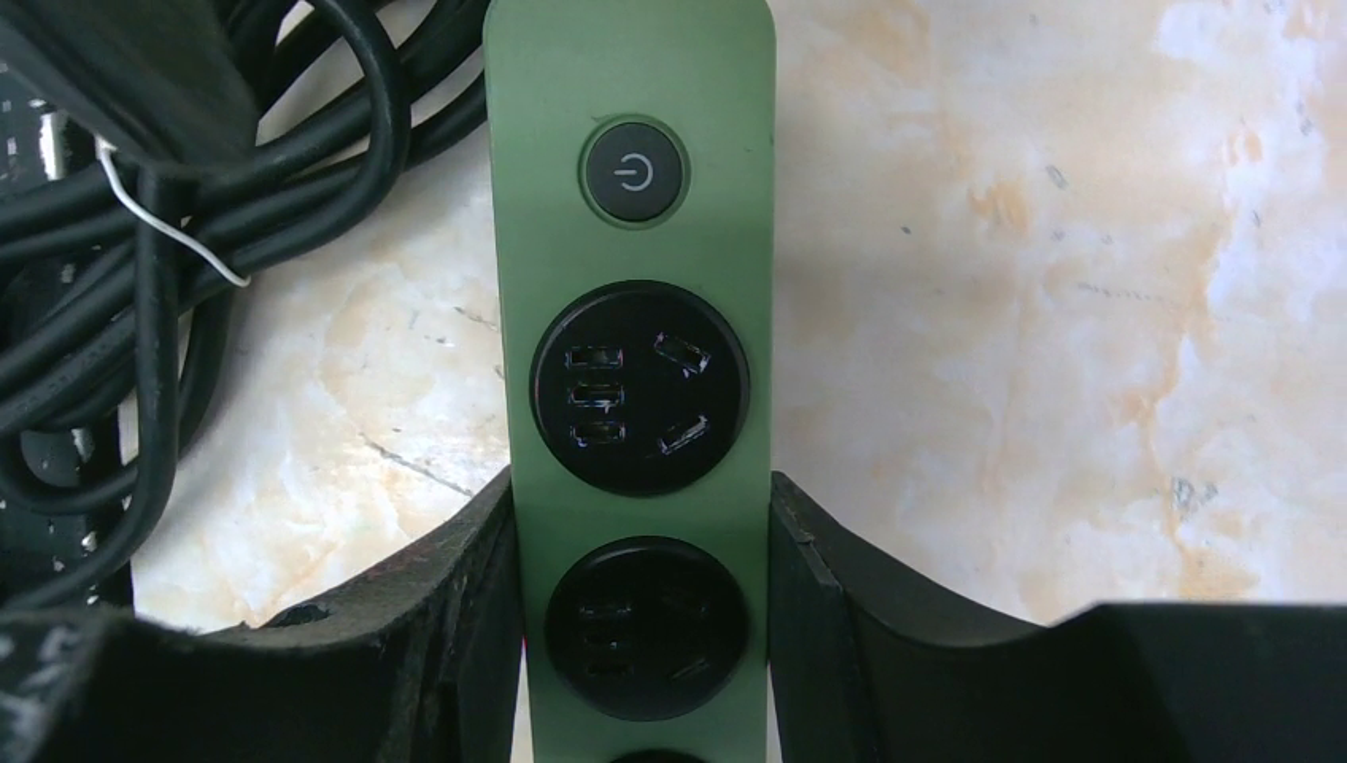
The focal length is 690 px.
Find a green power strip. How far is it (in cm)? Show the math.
Location: (629, 80)
Edges: (507, 381), (769, 381)
Span in the image = 769 − 507 = 262 px
Actual span ≈ 4.3 cm
Depth = focal length × actual span ÷ span in the image = 690 × 4.3 ÷ 262 = 11.3 cm
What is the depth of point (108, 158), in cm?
13.6
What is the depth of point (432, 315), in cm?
16.2
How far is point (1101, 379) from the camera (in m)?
0.166
